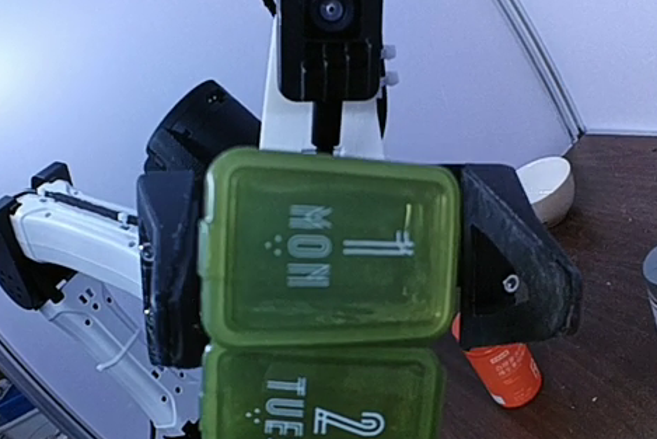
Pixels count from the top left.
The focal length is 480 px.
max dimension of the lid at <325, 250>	4.1 cm
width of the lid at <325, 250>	2.9 cm
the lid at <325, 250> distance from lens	7.3 cm
